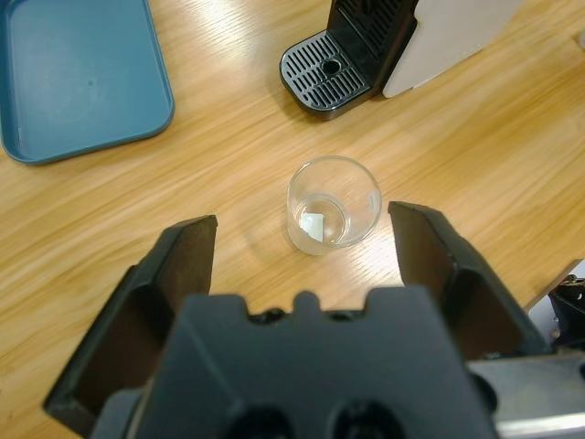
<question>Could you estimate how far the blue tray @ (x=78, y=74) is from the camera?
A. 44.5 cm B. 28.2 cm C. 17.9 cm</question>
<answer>B</answer>
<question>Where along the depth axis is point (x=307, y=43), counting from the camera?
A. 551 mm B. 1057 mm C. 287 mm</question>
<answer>C</answer>
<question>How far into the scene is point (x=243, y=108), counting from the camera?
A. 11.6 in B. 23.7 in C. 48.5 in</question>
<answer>A</answer>
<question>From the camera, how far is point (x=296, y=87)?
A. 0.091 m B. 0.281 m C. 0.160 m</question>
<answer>B</answer>
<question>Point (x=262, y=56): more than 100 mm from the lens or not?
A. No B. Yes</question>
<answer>B</answer>
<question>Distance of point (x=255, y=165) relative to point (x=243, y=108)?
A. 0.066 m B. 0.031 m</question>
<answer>A</answer>
